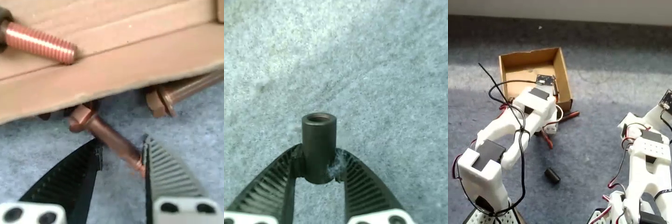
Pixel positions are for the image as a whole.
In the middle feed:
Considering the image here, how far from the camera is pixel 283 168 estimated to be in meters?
0.10

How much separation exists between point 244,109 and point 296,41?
7.1 centimetres

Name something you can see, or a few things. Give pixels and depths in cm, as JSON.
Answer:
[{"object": "dark sleeve", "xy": [318, 140], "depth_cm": 10.4}]

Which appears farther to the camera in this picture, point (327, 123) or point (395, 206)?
point (327, 123)

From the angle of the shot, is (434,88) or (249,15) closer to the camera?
(434,88)

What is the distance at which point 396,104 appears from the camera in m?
0.15

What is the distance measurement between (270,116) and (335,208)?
0.09 m

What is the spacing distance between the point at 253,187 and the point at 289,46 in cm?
12.1

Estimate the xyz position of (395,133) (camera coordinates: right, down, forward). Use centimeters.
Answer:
(4.2, 1.5, 15.1)

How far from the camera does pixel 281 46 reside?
175 mm

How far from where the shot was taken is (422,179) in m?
0.14

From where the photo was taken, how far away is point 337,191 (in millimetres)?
156

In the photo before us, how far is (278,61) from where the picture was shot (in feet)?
0.57

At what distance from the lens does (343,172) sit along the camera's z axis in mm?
108

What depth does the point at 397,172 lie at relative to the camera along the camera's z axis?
149mm

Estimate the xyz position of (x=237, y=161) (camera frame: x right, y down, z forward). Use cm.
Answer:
(-8.3, 4.1, 17.5)

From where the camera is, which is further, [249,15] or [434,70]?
[249,15]

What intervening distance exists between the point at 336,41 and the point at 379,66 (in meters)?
0.04
